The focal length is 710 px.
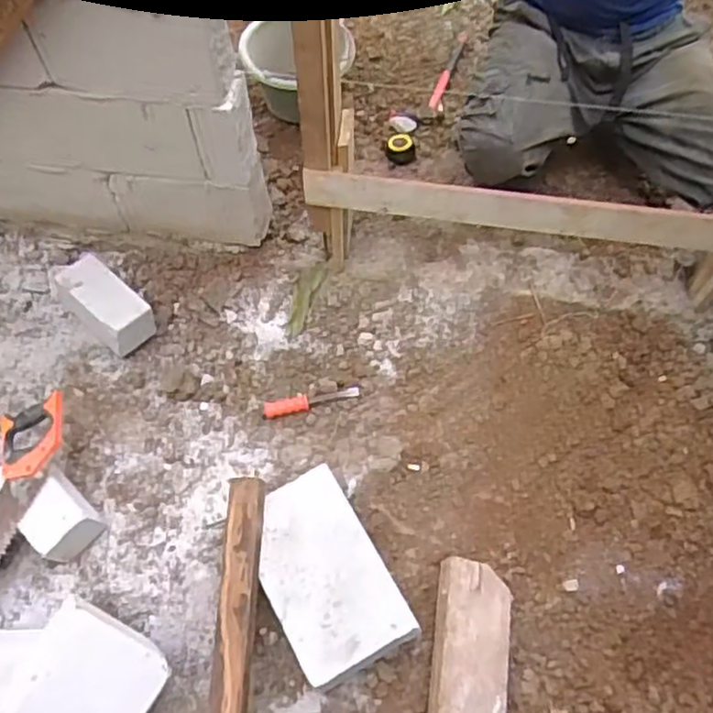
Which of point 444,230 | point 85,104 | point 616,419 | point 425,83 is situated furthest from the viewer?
point 425,83

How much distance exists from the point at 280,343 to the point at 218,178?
0.35 metres

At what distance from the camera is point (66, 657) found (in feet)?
3.40

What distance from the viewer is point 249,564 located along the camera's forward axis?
115.0 cm

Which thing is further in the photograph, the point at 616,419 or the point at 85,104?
the point at 616,419

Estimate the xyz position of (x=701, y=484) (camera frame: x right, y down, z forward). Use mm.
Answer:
(634, 235, 1304)

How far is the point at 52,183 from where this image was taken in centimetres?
140.9

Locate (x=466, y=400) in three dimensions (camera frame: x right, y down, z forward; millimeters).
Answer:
(217, 85, 1392)

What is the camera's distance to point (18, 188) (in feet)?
4.71

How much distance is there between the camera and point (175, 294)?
1.50 m

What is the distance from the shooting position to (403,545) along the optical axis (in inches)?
50.13

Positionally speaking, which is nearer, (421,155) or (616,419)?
(616,419)

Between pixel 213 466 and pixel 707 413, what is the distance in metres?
0.95

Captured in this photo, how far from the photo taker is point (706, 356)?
140.3 cm

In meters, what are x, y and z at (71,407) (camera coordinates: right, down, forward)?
(-0.563, 0.101, 1.403)

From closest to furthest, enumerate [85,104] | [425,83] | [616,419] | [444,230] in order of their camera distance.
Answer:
[85,104] → [616,419] → [444,230] → [425,83]

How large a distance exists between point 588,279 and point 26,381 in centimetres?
115.4

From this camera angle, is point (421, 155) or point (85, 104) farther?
point (421, 155)

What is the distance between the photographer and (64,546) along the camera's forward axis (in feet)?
4.16

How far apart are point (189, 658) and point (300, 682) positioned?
193 mm

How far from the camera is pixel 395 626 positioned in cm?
114.2

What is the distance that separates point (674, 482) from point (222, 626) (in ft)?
2.77

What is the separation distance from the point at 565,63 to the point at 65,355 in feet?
3.70
